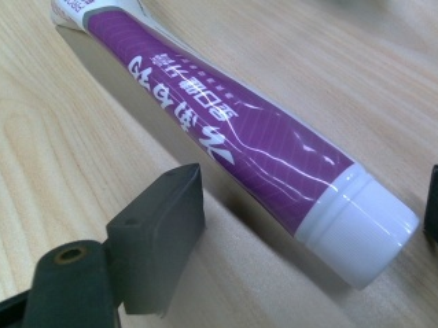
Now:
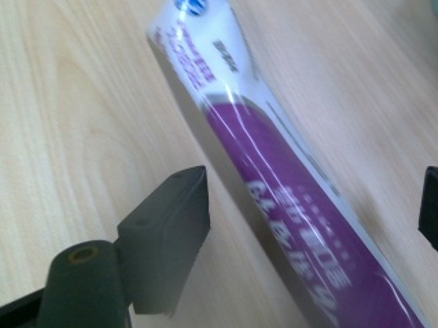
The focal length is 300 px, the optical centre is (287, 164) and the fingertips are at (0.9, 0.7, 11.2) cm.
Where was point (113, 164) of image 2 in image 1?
[17, 120]
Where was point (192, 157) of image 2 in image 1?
[99, 100]
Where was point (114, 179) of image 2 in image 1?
[17, 132]
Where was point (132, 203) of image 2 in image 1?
[35, 148]
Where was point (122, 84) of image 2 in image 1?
[31, 61]
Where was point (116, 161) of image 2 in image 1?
[20, 118]
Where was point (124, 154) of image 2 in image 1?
[29, 111]
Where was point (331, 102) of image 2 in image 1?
[228, 36]
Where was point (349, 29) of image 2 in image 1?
out of view
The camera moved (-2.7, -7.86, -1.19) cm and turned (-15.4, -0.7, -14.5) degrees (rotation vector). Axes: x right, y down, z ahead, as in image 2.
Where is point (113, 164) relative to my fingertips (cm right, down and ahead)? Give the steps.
Match in image 1: (17, 120)
Lens distortion: small
With the camera's turn undone = (17, 120) rotated by (15.4, 0.7, 14.5) degrees = (25, -42)
Disparity in y = -42 - 164 = -206 px
Pixels from centre = -42 - 164 = -206 px
Depth = (focal length * move down - pixels from centre * move ahead) / disparity = (300 * (-7.86) - (-206) * (-1.19)) / (-206) = (-2358 - 245.14) / (-206) = -2603.14 / (-206) = 12.6 cm
Right of the camera = (x - centre x) * depth / focal length = (113 - 287) * 12.6 / 300 = -7.3 cm
Down from the camera = (y - centre y) * depth / focal length = (164 - 164) * 12.6 / 300 = 0.0 cm
Offset = (right, down, depth) - fingertips = (-7.3, 0.0, 12.6) - (0.9, 0.7, 11.2) = (-8.2, -0.7, 1.4) cm
Between the fingers? no
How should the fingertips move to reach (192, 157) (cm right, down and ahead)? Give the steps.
Match in image 1: (99, 100)
Lens distortion: small
With the camera's turn undone = (99, 100) rotated by (15.4, 0.7, 14.5) degrees = (116, -43)
Disparity in y = -43 - 157 = -200 px
Pixels from centre = -43 - 164 = -207 px
Depth = (focal length * move down - pixels from centre * move ahead) / disparity = (300 * (-7.86) - (-207) * (-1.19)) / (-200) = (-2358 - 246.33) / (-200) = -2604.33 / (-200) = 13.0 cm
Right of the camera = (x - centre x) * depth / focal length = (192 - 287) * 13.0 / 300 = -4.1 cm
Down from the camera = (y - centre y) * depth / focal length = (157 - 164) * 13.0 / 300 = -0.3 cm
Offset = (right, down, depth) - fingertips = (-4.1, -0.3, 13.0) - (0.9, 0.7, 11.2) = (-5.0, -1.0, 1.8) cm
Between the fingers? no
